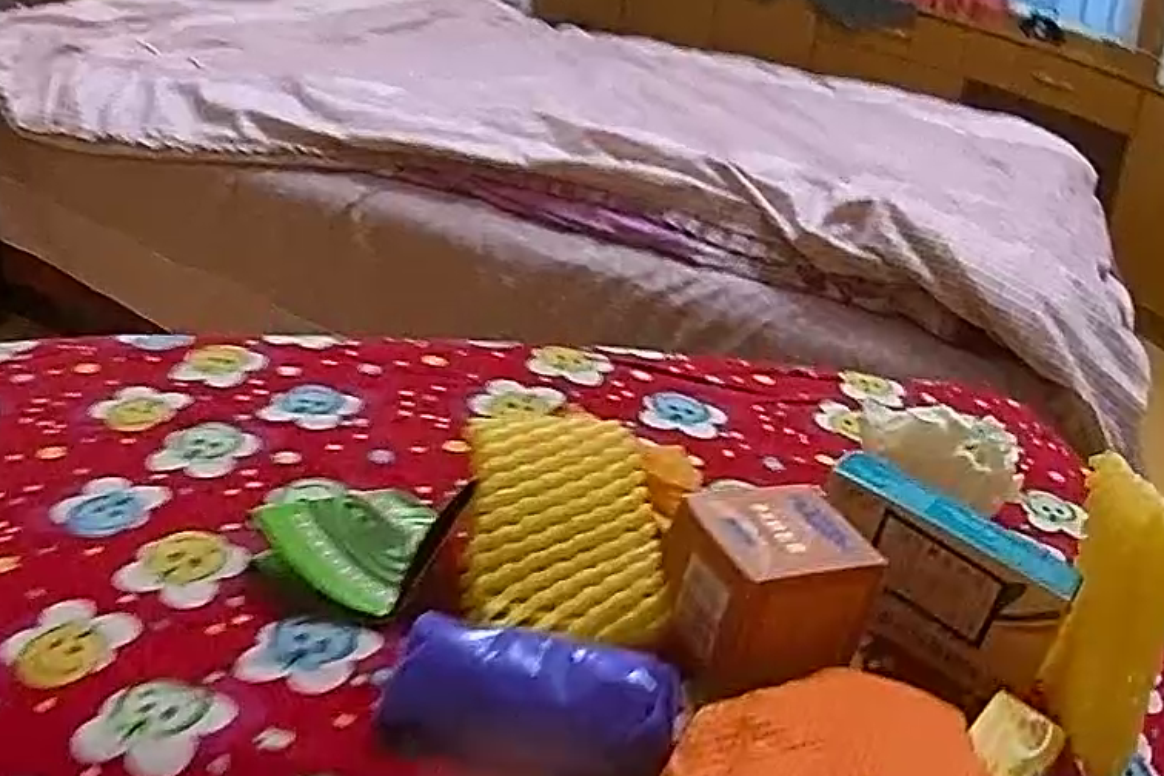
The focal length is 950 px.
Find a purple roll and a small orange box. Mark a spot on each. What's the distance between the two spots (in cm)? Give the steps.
Purple roll: at (513, 698), depth ~ 23.1 cm
Small orange box: at (770, 571), depth ~ 24.0 cm
Offset in the image plane ~ 7.5 cm
Depth offset = 24.0 - 23.1 = 0.9 cm
Total distance = sqrt(offset in the image plane**2 + depth offset**2) = sqrt(7.5**2 + 0.9**2) = 7.6 cm
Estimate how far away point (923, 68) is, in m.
2.58
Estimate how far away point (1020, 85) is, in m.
2.42
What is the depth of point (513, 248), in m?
1.01
